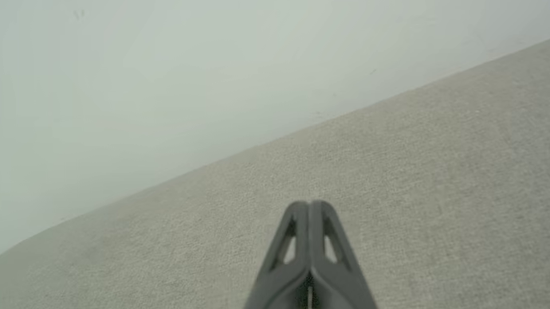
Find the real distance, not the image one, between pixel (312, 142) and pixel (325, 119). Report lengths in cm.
22.5 cm
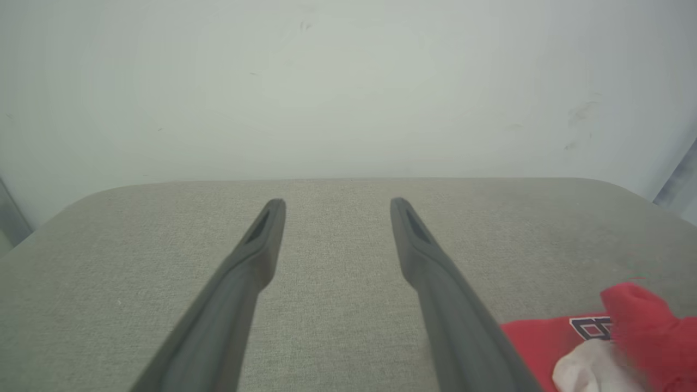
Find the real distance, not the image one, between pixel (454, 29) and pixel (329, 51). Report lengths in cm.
27.0 cm
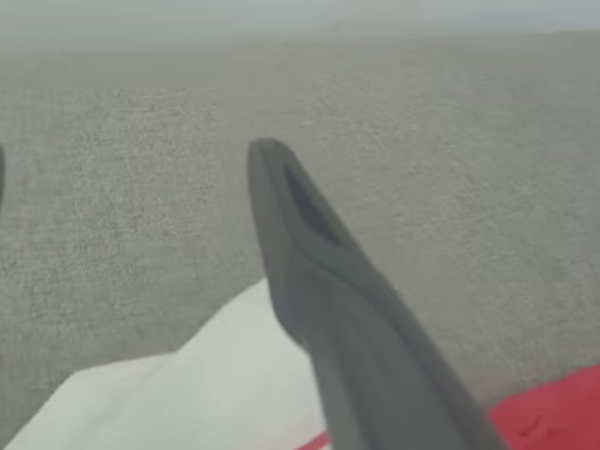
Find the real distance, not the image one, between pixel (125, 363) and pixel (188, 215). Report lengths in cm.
7.7 cm
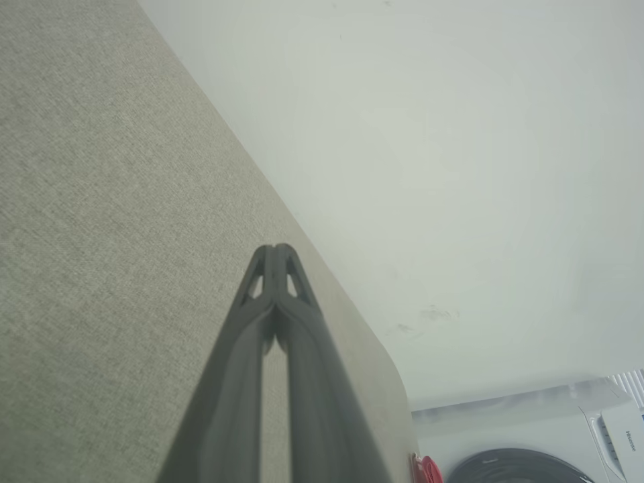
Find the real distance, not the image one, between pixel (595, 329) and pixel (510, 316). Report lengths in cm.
24.5 cm
